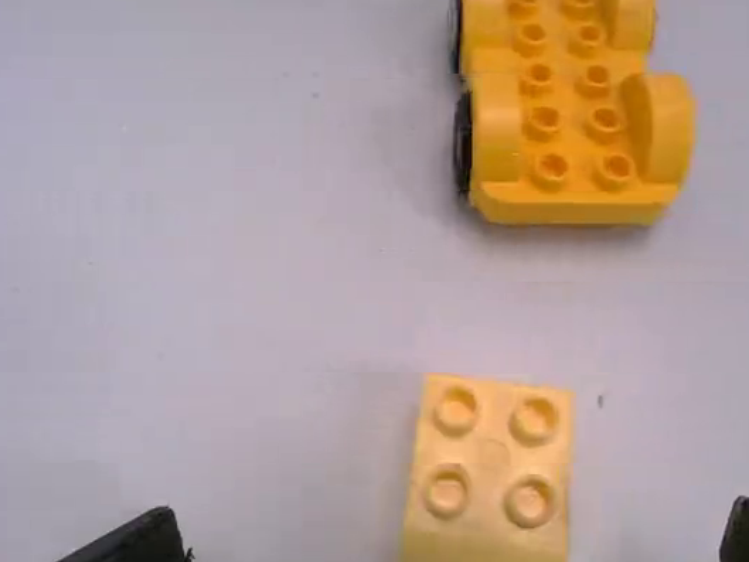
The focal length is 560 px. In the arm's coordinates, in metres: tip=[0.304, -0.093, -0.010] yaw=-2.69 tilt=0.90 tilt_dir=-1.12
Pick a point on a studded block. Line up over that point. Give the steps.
Studded block: pixel (487, 501)
Spot straight below the gripper: (452, 539)
Gap right in the image ≈ 0.008 m
Gap up in the image ≈ 0.006 m
Image right, in the arm's axes = (cos(yaw), sin(yaw)) = (cos(-2.69), sin(-2.69)) = (-0.900, -0.436)
Image up, in the arm's axes = (-sin(yaw), cos(yaw)) = (0.436, -0.900)
Move = gap right × image right + gap up × image up = 0.008 × (-0.900, -0.436) + 0.006 × (0.436, -0.900) = (-0.005, -0.009) m
New position = tip + move = (0.304, -0.093) + (-0.005, -0.009) = (0.299, -0.102) m
Distance to move = √((-0.005)² + (-0.009)²) = 0.010 m
Lined up before moving (within 0.02 m)? 0.010 < 0.02, so yes
